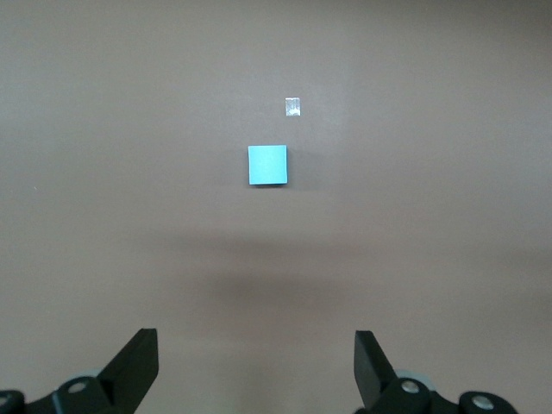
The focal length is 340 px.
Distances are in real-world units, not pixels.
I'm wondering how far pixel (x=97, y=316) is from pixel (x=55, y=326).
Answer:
8.4 centimeters
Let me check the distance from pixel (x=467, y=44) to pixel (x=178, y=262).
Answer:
62.2 centimeters
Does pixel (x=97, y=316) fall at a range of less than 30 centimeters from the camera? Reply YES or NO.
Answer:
NO
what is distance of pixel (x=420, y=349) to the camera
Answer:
63.8 centimeters
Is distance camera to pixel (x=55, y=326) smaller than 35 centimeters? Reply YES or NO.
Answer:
NO
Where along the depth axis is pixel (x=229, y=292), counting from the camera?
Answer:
62.1 centimeters
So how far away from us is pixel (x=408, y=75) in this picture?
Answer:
55.6 centimeters
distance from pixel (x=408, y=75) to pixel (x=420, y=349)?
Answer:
50.3 centimeters
